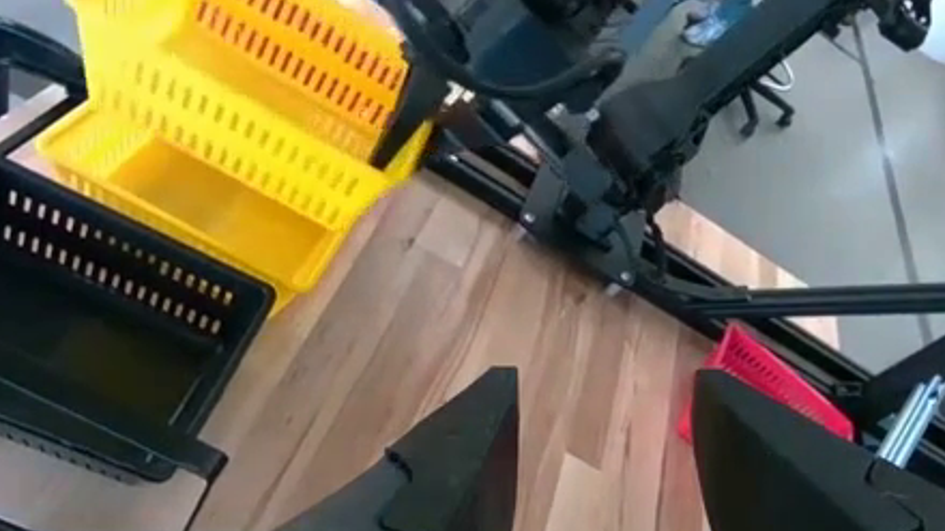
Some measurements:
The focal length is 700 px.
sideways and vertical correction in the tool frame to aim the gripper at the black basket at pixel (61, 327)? left by 26.3 cm, then down by 8.7 cm
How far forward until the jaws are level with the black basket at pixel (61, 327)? 22.6 cm
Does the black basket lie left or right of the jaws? left
